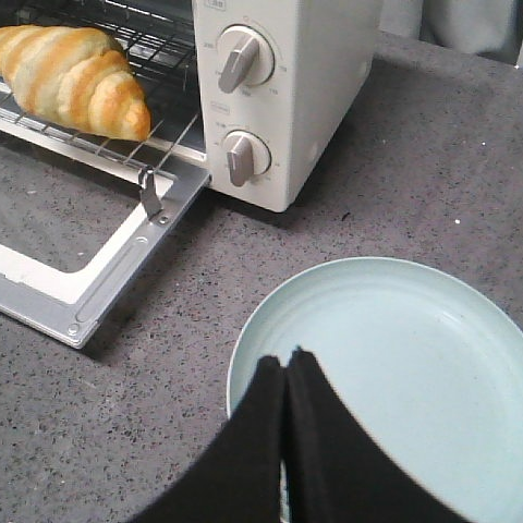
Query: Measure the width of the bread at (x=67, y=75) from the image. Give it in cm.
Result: 7
